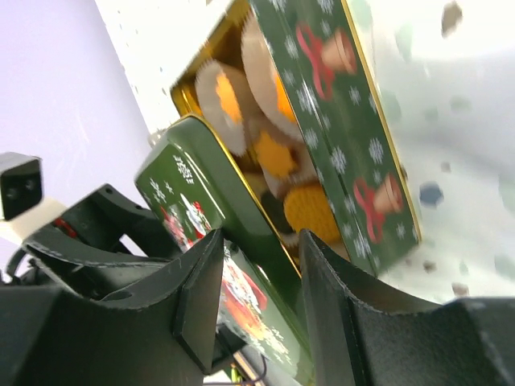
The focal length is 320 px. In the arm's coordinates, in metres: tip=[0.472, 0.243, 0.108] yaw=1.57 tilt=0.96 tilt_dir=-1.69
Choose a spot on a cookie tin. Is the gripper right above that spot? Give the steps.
Cookie tin: pixel (354, 137)
Spot straight below the gripper: (260, 236)
Gap right in the picture: about -0.009 m (measured in the arm's xy plane; from this camera angle, the point appears right of the landing spot)
Gap up in the picture: about 0.026 m
Picture right, in the arm's axes = (cos(yaw), sin(yaw)) = (cos(1.57), sin(1.57)) = (0.001, 1.000)
Picture up, in the arm's axes = (-sin(yaw), cos(yaw)) = (-1.000, 0.001)
Move = gap right * picture right + gap up * picture up = -0.009 * (0.001, 1.000) + 0.026 * (-1.000, 0.001) = (-0.026, -0.009) m
New position = tip + move = (0.472, 0.243) + (-0.026, -0.009) = (0.446, 0.234) m
Length of the move = sqrt((-0.026)^2 + (-0.009)^2) = 0.028 m
Lined up (within 0.02 m)? 0.028 >= 0.02, so no
